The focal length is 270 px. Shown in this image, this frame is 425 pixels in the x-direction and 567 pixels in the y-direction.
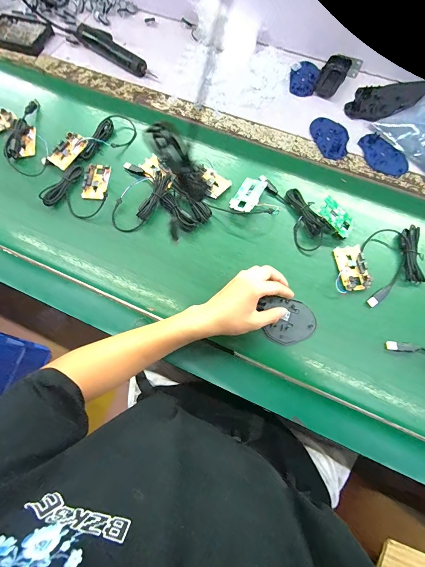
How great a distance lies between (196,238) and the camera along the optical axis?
0.490m

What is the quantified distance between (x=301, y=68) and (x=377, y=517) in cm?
105.3

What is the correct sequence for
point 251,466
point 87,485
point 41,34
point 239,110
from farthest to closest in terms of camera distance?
point 41,34
point 239,110
point 251,466
point 87,485

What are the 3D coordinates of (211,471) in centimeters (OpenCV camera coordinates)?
(-0.1, 20.9, 30.3)

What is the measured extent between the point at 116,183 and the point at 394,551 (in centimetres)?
75.0

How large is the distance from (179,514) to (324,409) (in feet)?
0.880

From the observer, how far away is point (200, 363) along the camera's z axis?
0.425 metres

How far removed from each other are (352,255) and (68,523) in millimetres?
501

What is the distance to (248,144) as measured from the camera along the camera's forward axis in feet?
1.887

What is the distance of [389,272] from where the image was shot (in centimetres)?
47.0

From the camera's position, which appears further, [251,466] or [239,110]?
[239,110]

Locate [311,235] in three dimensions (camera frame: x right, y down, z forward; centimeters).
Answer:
(18.0, -8.7, 49.5)

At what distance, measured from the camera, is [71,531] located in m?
0.196

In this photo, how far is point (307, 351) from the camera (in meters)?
0.433

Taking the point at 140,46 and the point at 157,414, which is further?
the point at 140,46

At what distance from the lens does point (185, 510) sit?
0.237m

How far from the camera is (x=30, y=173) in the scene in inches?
21.54

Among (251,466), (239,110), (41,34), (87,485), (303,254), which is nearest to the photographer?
(87,485)

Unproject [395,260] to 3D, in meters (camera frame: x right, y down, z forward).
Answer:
(0.322, -0.040, 0.480)

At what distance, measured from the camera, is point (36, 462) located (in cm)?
26.3

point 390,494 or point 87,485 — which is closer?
point 87,485

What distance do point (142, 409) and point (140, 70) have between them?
28.38 inches

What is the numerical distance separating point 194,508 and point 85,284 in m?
0.376
